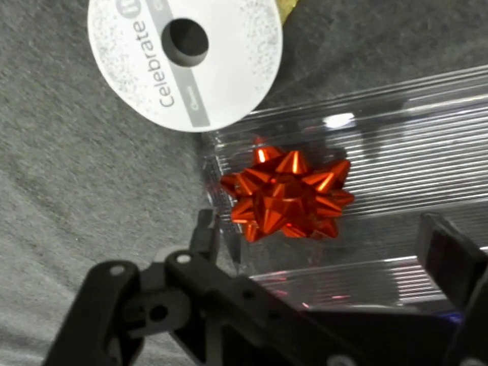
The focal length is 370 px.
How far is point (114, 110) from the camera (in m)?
0.20
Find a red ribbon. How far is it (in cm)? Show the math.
Position in the image: (287, 200)
Opposite edges: (231, 195), (343, 189)
Apparent span = sqrt((343 - 231)^2 + (195 - 189)^2) = 112 px
True span: about 6.0 cm
Distance from the camera = focal length * true span / apparent span = 370 * 6.0 / 112 = 19.8 cm
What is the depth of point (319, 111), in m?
0.19
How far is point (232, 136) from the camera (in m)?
0.20
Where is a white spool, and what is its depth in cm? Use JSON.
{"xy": [232, 91], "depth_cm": 16.9}
